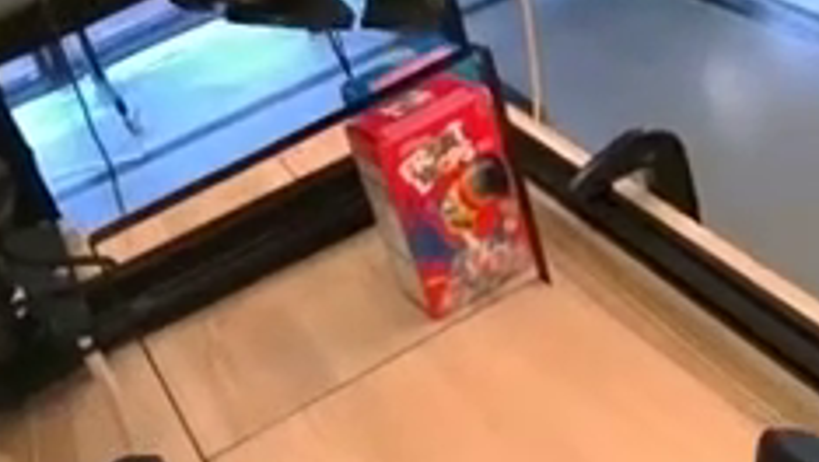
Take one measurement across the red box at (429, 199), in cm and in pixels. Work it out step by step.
Physical size ≈ 8.3 cm
Endpoints: (375, 218), (511, 171)
Apparent size = √((511 - 375)² + (218 - 171)²) = 144 px
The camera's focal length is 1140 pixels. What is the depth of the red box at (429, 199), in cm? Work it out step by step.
Distance = focal length · physical size / apparent size = 1140 · 8.3 / 144 = 65.7 cm
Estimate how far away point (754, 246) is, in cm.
213.3
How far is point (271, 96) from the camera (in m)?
3.138
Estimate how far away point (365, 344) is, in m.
0.684
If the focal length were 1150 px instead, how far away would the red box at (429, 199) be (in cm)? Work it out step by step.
Distance = focal length · physical size / apparent size = 1150 · 8.3 / 144 = 66.3 cm
